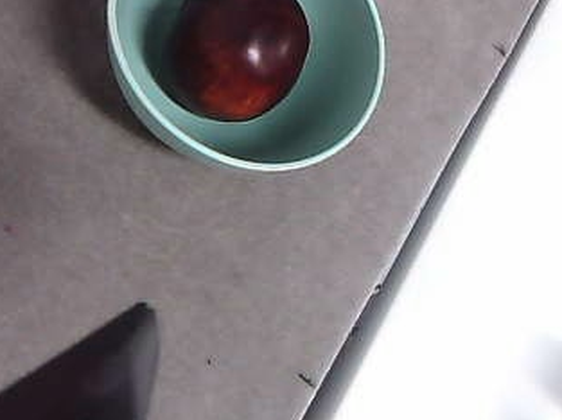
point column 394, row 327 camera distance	40.1 centimetres.
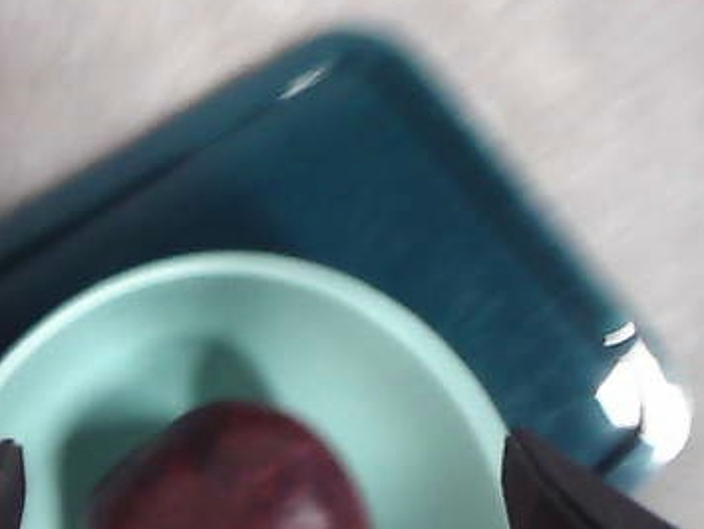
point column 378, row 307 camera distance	20.3 centimetres.
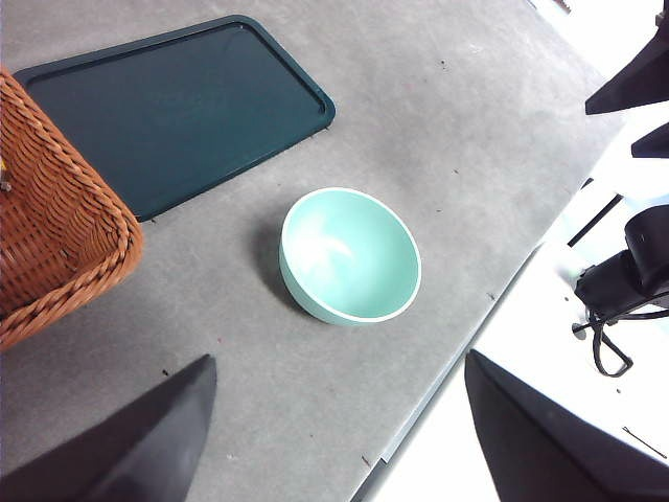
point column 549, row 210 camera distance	60.7 centimetres.
